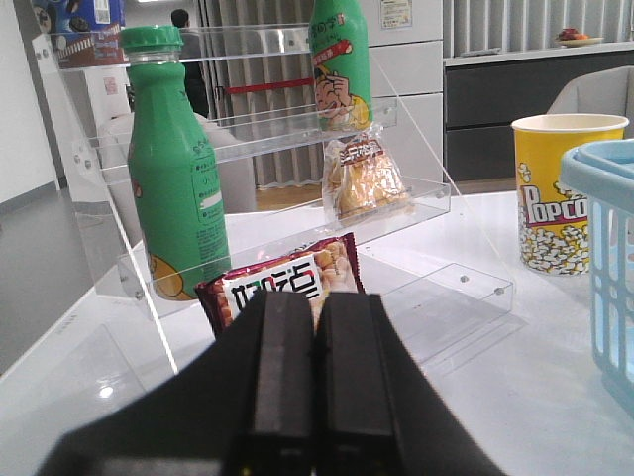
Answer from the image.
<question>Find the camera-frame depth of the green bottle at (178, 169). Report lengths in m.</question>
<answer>0.356 m</answer>
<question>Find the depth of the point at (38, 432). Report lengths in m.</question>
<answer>0.407 m</answer>
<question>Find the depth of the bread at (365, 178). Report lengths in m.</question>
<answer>0.495 m</answer>
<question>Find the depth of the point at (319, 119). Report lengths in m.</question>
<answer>0.523 m</answer>
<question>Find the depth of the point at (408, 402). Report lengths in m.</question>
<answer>0.078 m</answer>
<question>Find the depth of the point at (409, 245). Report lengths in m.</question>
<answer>0.727 m</answer>
